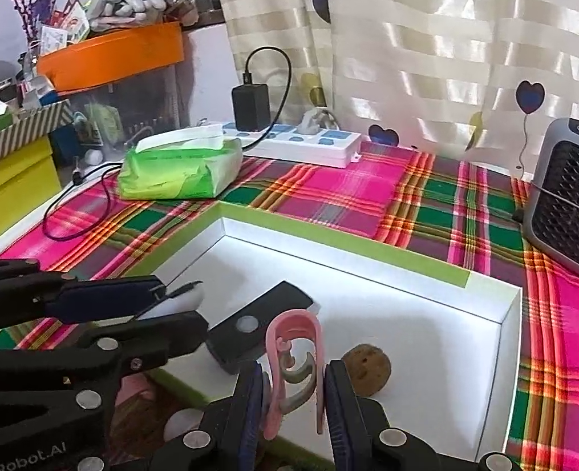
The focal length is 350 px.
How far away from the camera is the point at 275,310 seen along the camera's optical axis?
0.20 m

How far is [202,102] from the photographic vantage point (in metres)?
0.63

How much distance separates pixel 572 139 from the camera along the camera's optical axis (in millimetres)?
216

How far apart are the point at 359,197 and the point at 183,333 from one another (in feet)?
0.90

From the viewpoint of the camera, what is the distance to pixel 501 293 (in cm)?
19.6

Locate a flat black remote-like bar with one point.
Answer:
(258,326)

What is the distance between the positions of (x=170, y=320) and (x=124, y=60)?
0.49 m

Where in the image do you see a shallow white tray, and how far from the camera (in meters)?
(511, 334), 0.174 meters

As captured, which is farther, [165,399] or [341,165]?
[341,165]

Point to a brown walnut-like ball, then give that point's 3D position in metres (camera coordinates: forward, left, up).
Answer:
(369, 366), at (0.167, -0.041, -0.066)

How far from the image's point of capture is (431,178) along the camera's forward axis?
1.341 ft

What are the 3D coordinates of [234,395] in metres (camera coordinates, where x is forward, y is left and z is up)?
(0.092, 0.016, -0.046)

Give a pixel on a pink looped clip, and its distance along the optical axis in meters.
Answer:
(295, 363), 0.130 meters

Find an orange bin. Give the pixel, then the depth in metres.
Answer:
(109,55), 0.424 metres

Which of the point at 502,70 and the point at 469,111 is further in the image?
the point at 469,111

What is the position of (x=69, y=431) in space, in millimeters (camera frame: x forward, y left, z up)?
(62, 54, -45)

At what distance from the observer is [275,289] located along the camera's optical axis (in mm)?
219

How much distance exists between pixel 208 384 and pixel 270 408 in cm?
8.7

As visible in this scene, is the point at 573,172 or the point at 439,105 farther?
the point at 439,105

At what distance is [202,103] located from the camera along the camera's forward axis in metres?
0.63

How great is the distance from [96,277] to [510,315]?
12.91 inches

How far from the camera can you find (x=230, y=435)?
7.6 cm
